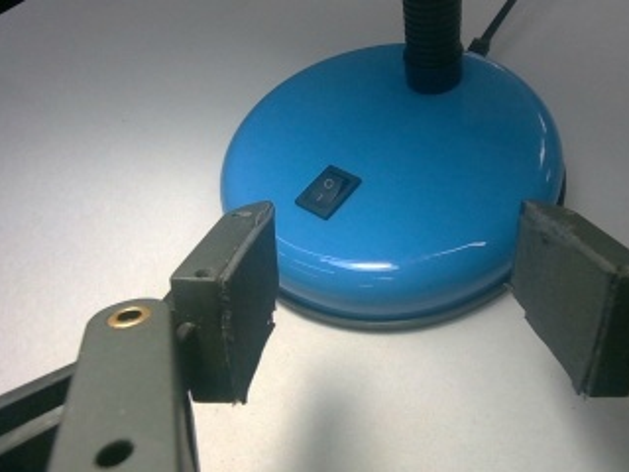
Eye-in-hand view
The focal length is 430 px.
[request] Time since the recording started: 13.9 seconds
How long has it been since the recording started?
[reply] It has been 13.9 seconds since the recording started.
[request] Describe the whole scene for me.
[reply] A round, glossy blue base, which looks like part of a desk lamp, sits on a pale surface. It has a black rocker switch on top, a black ribbed neck rising from it and a dark cord at the back. Two dark grey gripper jaws reach in from the left and right.
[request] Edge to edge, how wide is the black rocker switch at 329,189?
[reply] 0.020 metres
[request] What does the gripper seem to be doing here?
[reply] Probably reaching toward a lamp's switch
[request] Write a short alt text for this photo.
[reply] A gripper's two dark jaws in front of a shiny blue lamp base with a black switch.
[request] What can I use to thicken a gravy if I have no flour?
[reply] Cornstarch mixed with cold water
